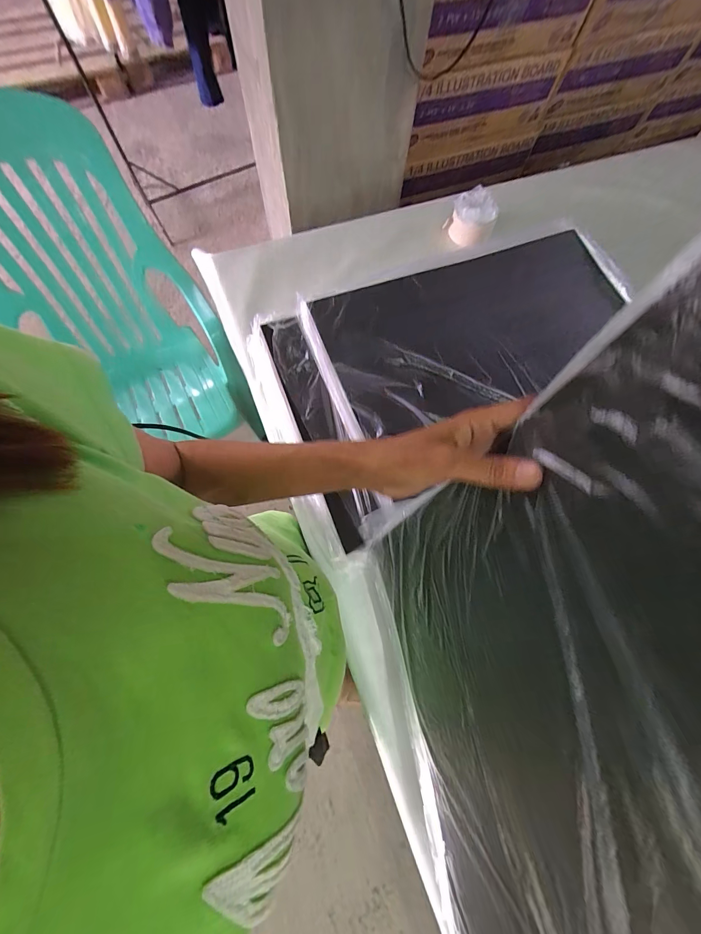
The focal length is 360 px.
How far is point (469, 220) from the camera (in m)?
0.64
